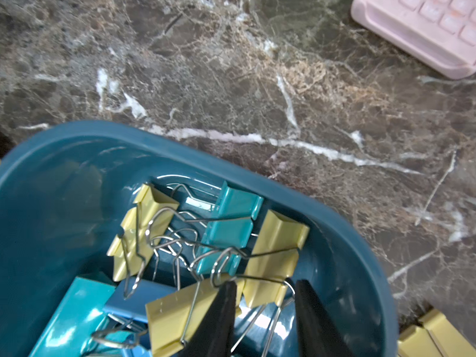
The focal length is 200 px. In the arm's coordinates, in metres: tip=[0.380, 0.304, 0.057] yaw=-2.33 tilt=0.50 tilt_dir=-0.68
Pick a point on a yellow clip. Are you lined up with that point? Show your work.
Yellow clip: pixel (283, 233)
Spot straight below the gripper: (265, 272)
Error right in the picture ~ 0.010 m
Error up in the picture ~ 0.022 m
Picture right, in the arm's axes = (cos(yaw), sin(yaw)) = (cos(-2.33), sin(-2.33)) = (-0.688, -0.725)
Picture up, in the arm's axes = (-sin(yaw), cos(yaw)) = (0.725, -0.688)
Move = error right * picture right + error up * picture up = 0.010 * (-0.688, -0.725) + 0.022 * (0.725, -0.688) = (0.009, -0.022) m
Goal = tip + move = (0.380, 0.304) + (0.009, -0.022) = (0.389, 0.282) m
Length of the move = sqrt(0.009**2 + (-0.022)**2) = 0.024 m
Lined up (within 0.02 m)? 0.024 >= 0.02, so no
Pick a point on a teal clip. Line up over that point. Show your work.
Teal clip: pixel (79, 317)
Spot straight below the gripper: (265, 272)
Error right in the picture ~ -0.108 m
Error up in the picture ~ -0.024 m
Picture right, in the arm's axes = (cos(yaw), sin(yaw)) = (cos(-2.33), sin(-2.33)) = (-0.688, -0.725)
Picture up, in the arm's axes = (-sin(yaw), cos(yaw)) = (0.725, -0.688)
Move = error right * picture right + error up * picture up = -0.108 * (-0.688, -0.725) + (-0.024) * (0.725, -0.688) = (0.057, 0.095) m
Goal = tip + move = (0.380, 0.304) + (0.057, 0.095) = (0.437, 0.399) m
Length of the move = sqrt(0.057**2 + 0.095**2) = 0.111 m
Lined up before the move (within 0.02 m)? 0.111 >= 0.02, so no
